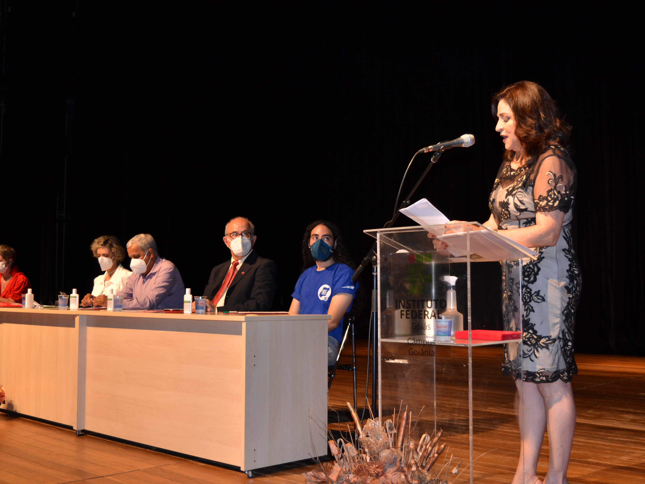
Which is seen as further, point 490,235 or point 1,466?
point 1,466

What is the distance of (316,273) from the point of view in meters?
3.74

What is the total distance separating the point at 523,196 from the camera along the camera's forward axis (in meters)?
1.99

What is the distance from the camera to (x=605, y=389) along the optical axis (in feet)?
17.1

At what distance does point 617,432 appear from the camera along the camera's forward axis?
11.7 ft

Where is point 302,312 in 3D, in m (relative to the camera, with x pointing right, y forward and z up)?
(-0.12, 3.77, -0.42)

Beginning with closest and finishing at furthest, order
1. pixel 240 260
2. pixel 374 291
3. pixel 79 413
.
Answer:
pixel 374 291 → pixel 79 413 → pixel 240 260

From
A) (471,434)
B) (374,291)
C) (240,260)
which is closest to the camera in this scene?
(471,434)

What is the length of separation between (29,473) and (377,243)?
1882 millimetres

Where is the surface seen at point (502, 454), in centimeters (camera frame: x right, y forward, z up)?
(56, 196, -66)

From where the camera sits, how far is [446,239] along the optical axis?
181 cm

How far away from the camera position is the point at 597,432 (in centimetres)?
355

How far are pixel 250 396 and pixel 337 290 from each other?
110 cm

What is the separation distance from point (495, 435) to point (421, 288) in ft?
1.86

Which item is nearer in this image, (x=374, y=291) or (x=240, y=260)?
(x=374, y=291)

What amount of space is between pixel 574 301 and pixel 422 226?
592 millimetres

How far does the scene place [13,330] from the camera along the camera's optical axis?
4.11m

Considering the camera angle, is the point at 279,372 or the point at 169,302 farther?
the point at 169,302

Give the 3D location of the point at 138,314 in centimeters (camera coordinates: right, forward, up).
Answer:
(-92, 316, -36)

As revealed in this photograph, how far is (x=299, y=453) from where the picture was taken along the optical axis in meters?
2.81

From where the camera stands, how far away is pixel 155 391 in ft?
10.0

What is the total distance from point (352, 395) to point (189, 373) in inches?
91.8

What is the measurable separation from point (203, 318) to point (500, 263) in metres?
1.37
